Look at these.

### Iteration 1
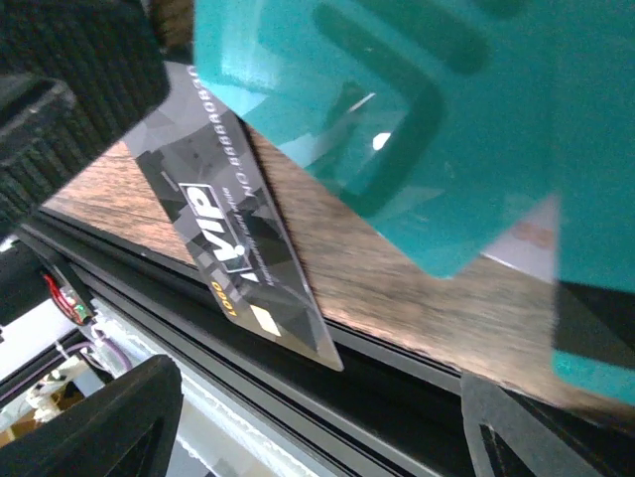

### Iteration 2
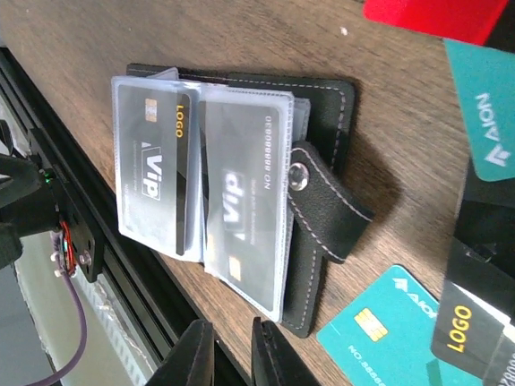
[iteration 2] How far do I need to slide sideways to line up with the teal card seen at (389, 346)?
56 millimetres right
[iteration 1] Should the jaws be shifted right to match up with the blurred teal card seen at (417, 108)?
yes
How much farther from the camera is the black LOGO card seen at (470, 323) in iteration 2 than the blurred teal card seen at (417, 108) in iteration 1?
56 millimetres
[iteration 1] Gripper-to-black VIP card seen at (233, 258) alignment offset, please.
25 millimetres left and 21 millimetres up
